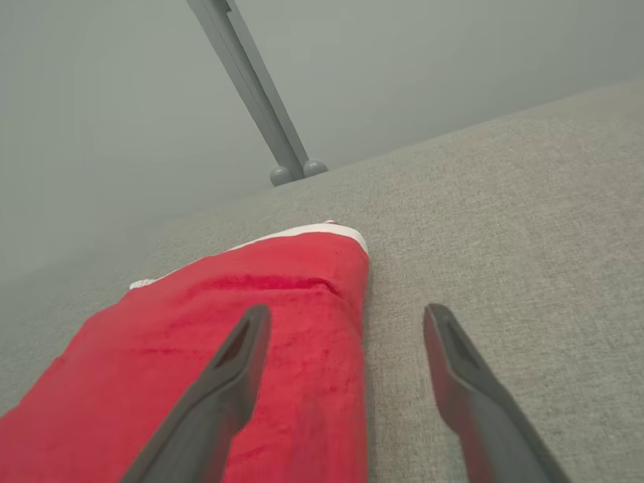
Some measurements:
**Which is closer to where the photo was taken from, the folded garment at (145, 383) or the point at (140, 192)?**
the folded garment at (145, 383)

